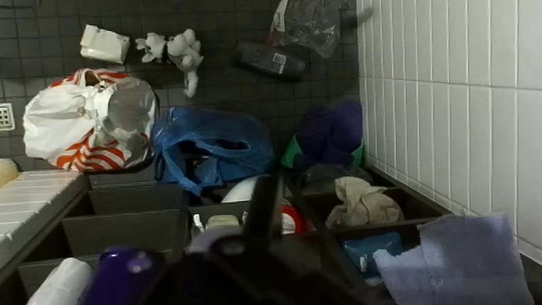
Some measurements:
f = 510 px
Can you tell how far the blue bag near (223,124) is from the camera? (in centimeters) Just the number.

137

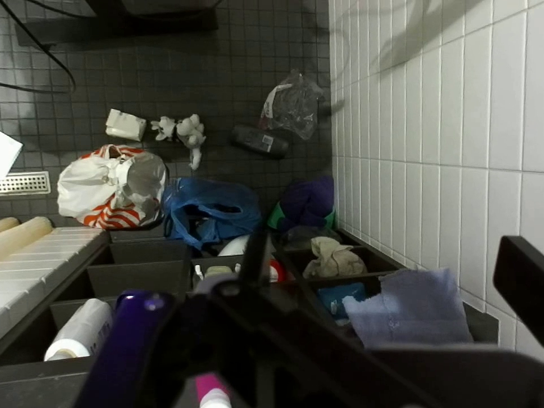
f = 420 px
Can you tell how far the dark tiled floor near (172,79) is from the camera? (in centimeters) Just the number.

145

